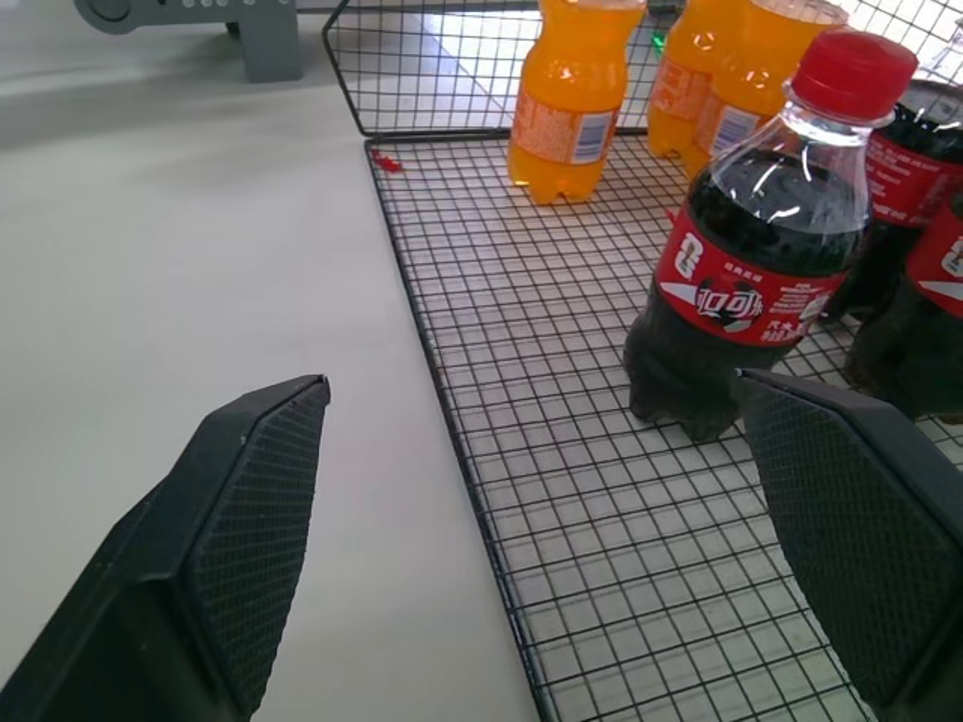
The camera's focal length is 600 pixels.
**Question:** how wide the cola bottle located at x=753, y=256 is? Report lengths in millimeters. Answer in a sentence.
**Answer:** To grasp the cola bottle located at x=753, y=256, the gripper must open about 59 millimeters.

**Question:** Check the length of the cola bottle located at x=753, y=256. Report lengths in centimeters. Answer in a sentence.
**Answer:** A ruler laid along the cola bottle located at x=753, y=256 would read about 14.9 centimeters.

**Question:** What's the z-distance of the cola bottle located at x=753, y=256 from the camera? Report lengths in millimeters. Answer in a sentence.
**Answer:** The cola bottle located at x=753, y=256 appears at a camera distance of 192 millimeters.

